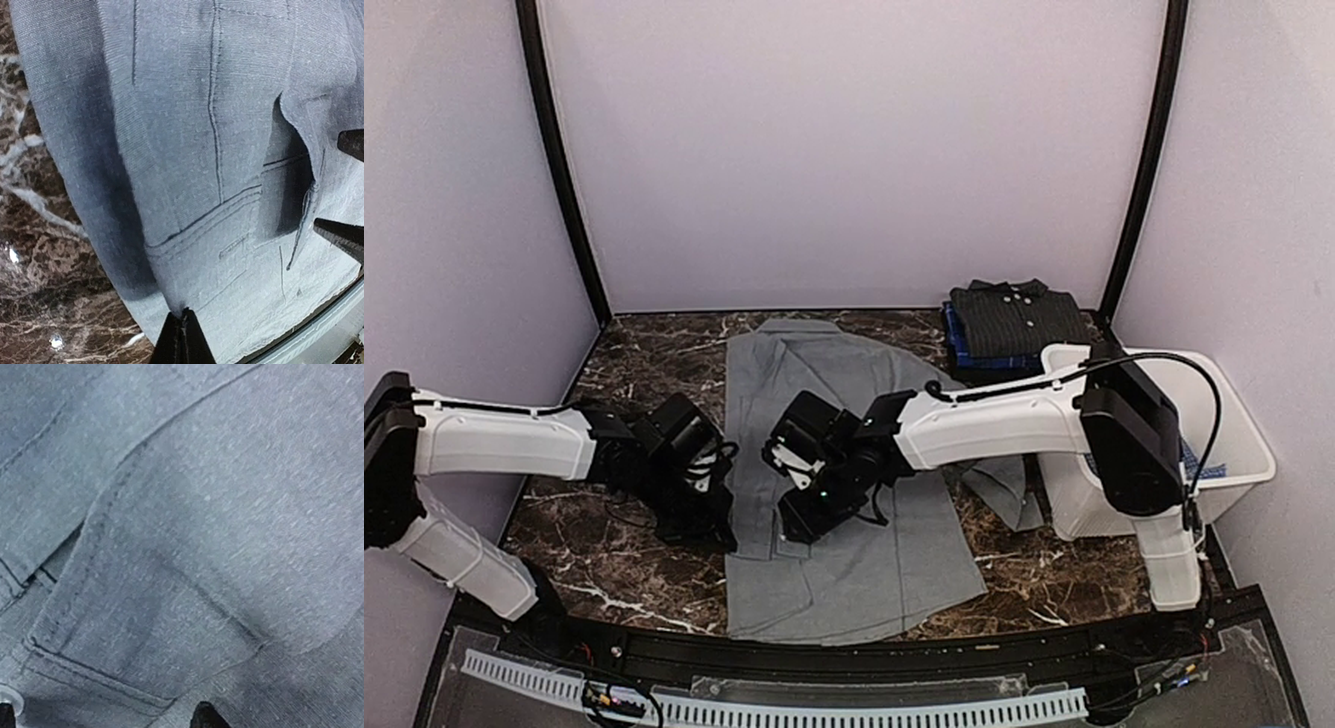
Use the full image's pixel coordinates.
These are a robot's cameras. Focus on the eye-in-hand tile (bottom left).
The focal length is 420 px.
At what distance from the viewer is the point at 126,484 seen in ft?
0.314

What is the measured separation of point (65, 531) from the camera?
3.94 inches

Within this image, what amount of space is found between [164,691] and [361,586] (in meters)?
0.057

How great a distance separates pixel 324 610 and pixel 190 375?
0.065 m

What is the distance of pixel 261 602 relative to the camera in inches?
3.90

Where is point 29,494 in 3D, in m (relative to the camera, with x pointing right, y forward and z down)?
(-0.039, 0.100, -0.013)

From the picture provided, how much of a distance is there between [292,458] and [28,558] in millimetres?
71

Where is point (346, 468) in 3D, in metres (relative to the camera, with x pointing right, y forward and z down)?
(0.040, 0.093, -0.017)

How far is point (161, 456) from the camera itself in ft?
0.311

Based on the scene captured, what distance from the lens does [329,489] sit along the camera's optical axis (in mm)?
94

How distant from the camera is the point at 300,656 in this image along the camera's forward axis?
0.336 feet

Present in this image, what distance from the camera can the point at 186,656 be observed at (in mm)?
104

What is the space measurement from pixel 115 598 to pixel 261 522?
39 millimetres

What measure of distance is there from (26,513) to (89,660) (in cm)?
4.2

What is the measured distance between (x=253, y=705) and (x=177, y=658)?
25mm

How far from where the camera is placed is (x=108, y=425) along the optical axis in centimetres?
9.6

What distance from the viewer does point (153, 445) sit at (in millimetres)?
95

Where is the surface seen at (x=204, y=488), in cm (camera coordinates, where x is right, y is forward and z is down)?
(0.5, 9.5, -1.3)
